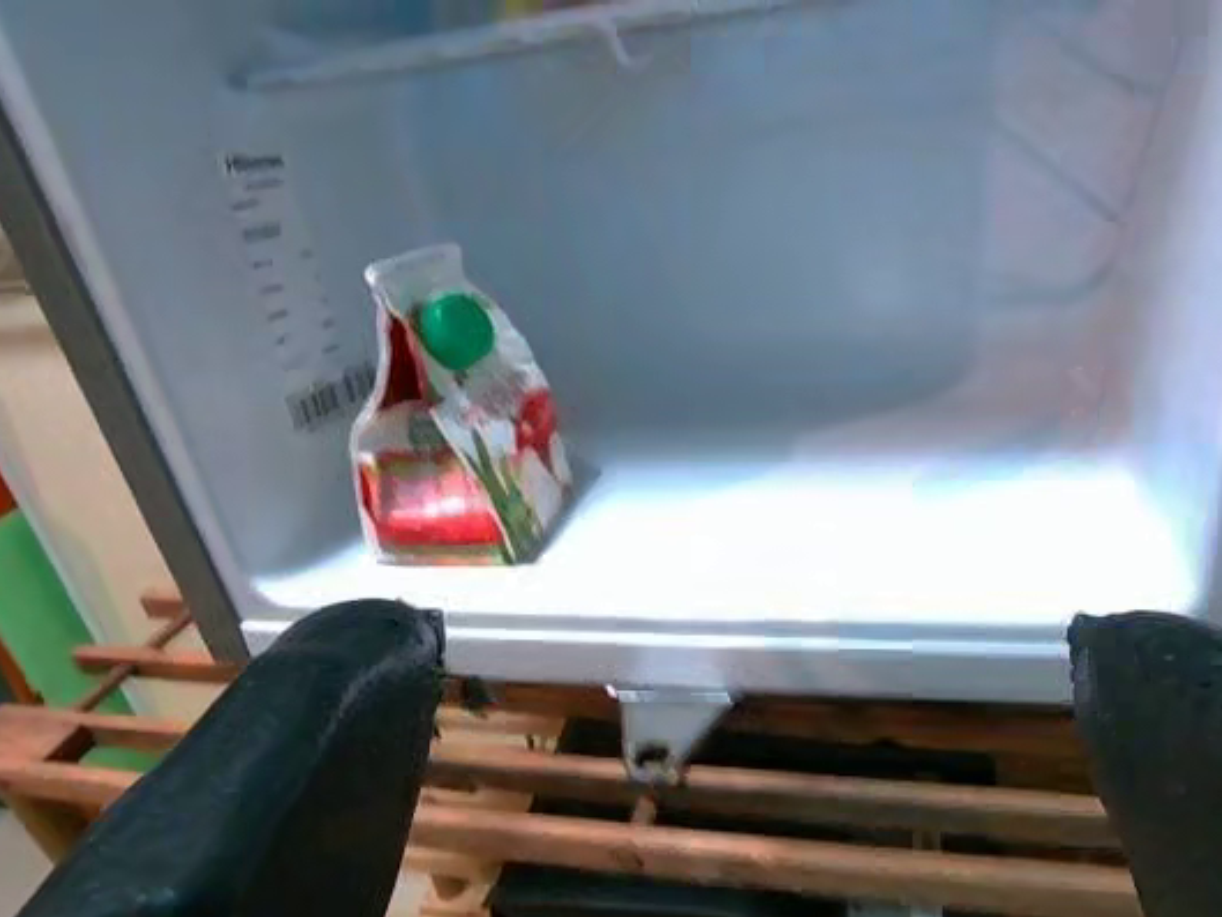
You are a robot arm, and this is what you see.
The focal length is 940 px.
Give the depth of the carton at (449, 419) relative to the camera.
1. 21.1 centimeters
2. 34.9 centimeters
2.

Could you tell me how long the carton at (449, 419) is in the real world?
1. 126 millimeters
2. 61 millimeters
1.

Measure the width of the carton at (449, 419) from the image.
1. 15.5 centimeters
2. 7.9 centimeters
2.

